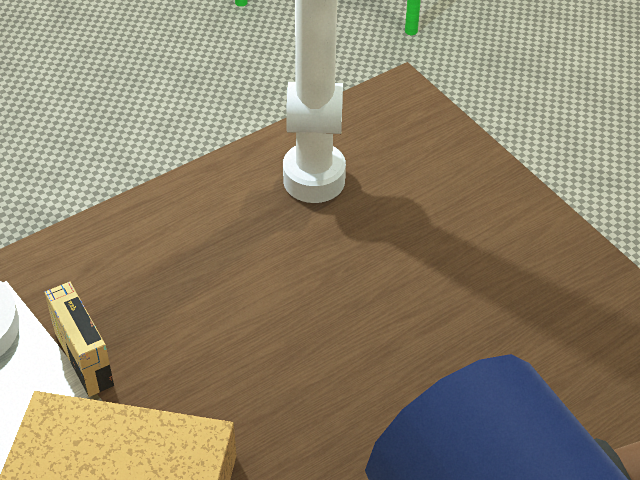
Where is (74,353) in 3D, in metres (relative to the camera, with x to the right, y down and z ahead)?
(-0.232, 0.107, 1.122)

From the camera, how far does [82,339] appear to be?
3.651 feet

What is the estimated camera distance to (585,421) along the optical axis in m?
1.141

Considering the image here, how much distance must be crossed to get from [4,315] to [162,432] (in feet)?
0.780

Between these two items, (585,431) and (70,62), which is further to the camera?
(70,62)

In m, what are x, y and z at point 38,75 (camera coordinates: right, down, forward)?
(-0.578, -0.338, 2.437)

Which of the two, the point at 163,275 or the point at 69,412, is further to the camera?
the point at 163,275

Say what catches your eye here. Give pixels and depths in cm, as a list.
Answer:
- box (79, 339): 111.3 cm

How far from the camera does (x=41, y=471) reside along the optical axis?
1.031 metres

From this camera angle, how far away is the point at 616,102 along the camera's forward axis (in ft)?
7.882

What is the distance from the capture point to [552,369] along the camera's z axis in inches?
46.50

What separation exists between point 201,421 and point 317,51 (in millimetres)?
382

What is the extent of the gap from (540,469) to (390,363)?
61.4 cm

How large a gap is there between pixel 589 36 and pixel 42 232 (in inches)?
62.38

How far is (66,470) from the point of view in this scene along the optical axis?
1.032m

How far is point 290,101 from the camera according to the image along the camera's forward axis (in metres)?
1.236

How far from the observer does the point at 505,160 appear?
1.375 m

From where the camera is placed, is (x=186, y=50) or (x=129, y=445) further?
(x=186, y=50)
